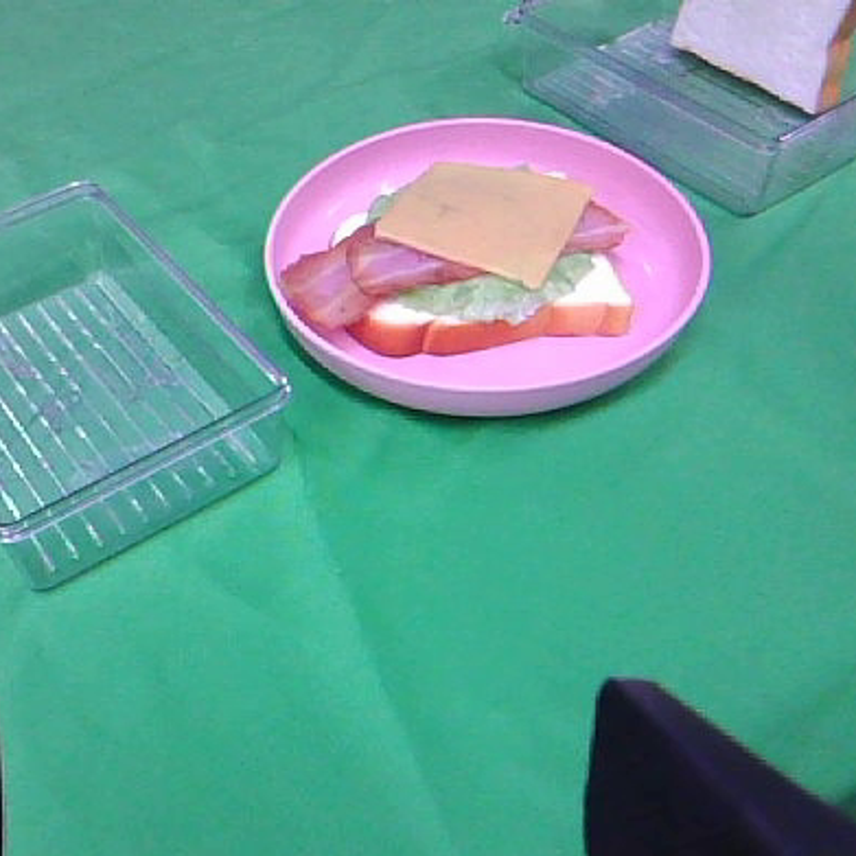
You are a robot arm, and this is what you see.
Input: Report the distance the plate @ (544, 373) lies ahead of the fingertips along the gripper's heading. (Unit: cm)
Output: 38.2
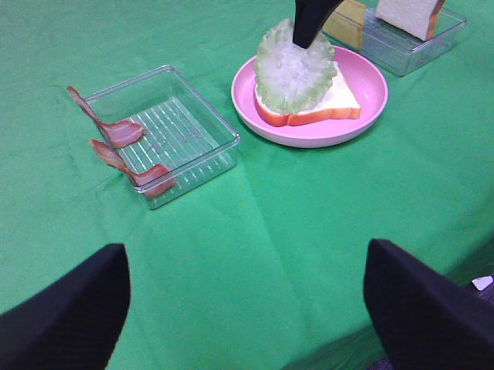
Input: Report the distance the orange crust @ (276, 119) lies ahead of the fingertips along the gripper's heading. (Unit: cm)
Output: 39.6
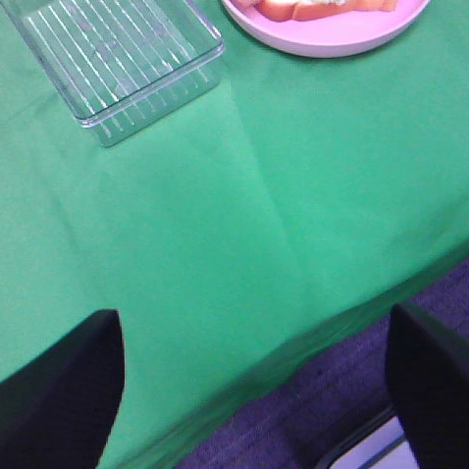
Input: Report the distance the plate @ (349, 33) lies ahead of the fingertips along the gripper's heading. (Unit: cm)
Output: 37.8
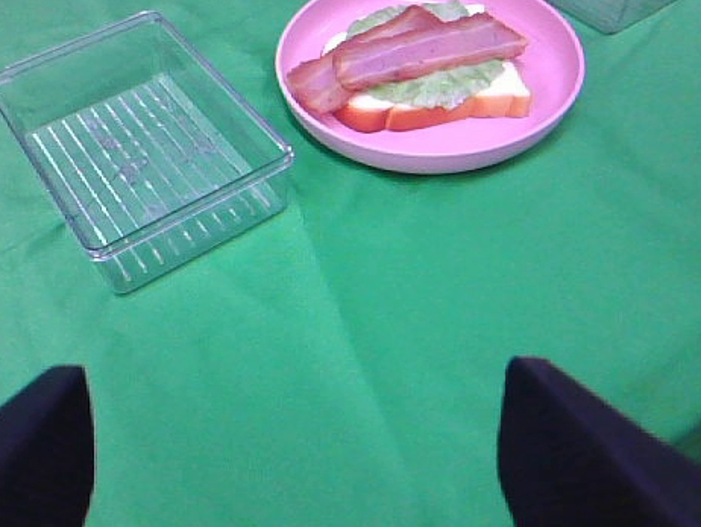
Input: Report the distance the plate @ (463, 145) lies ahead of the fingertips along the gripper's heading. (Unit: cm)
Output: 38.1
